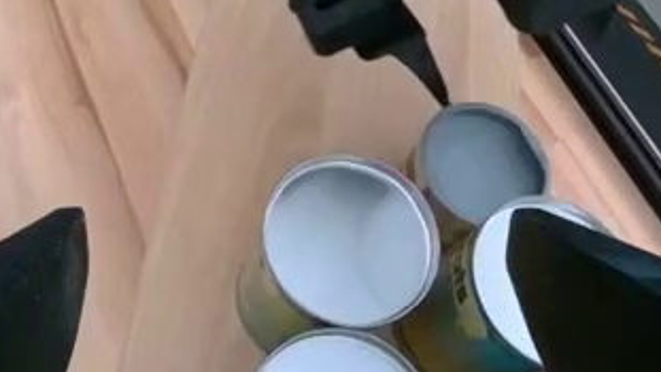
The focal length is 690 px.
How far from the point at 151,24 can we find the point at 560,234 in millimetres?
514

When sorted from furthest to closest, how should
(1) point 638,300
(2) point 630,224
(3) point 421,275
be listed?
(2) point 630,224
(3) point 421,275
(1) point 638,300

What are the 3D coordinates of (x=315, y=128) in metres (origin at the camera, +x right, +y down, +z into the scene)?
(-0.009, -0.033, 0.394)

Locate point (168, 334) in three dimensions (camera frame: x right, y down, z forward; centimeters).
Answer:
(-7.8, 7.1, 33.4)

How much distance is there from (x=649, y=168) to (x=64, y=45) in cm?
48.6

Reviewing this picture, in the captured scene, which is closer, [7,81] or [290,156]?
[290,156]

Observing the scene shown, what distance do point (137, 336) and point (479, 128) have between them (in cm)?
19.5

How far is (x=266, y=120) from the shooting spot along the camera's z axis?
1.275 ft

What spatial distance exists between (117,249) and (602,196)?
38.7cm

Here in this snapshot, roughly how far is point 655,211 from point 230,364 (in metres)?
0.411

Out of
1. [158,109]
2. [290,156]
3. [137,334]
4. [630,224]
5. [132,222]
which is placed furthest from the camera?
[630,224]

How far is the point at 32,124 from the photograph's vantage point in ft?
1.656

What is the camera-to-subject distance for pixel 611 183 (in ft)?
1.969

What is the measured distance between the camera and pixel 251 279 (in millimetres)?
301

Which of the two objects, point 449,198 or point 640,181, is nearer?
point 449,198

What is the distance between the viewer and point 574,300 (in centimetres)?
9.6

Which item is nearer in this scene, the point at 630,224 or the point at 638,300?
the point at 638,300

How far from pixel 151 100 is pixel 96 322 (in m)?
0.175

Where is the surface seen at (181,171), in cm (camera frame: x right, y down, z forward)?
(-8.0, -0.8, 36.6)

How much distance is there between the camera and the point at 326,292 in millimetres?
258

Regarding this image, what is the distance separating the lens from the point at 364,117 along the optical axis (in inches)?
15.92

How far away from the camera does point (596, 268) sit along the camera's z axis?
0.299 ft

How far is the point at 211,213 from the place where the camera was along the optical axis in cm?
36.1
